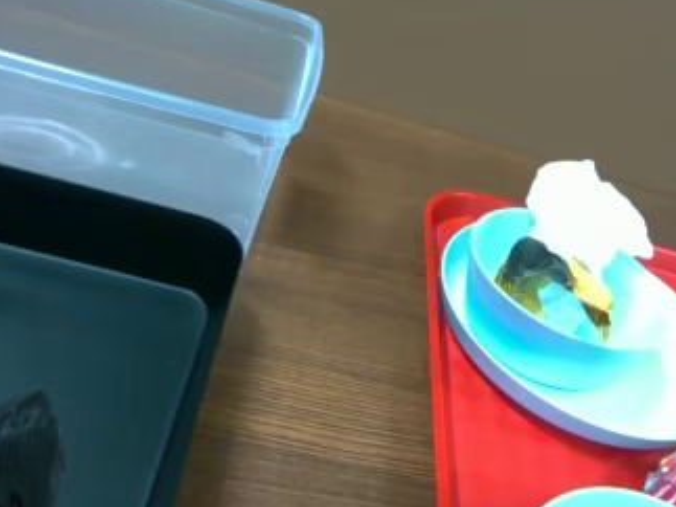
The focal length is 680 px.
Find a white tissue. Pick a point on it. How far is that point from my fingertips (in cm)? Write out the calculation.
Where the fingertips would meet: pixel (387, 427), depth: about 9.5 cm
White tissue: pixel (587, 216), depth: about 38.8 cm
Forward = object depth - fingertip depth = 38.8 - 9.5 = 29.3 cm
Right of the fingertips: about 11.1 cm
Down from the fingertips: about -1.7 cm
Distance = sqrt(forward^2 + right^2 + down^2) = sqrt(29.3^2 + 11.1^2 + (-1.7)^2) = 31.4 cm
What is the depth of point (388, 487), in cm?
29.0
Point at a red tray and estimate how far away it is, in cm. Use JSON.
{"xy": [511, 459], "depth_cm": 32.1}
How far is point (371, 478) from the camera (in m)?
0.290
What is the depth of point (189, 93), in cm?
49.0
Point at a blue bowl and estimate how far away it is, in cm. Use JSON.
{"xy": [572, 363], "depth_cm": 34.4}
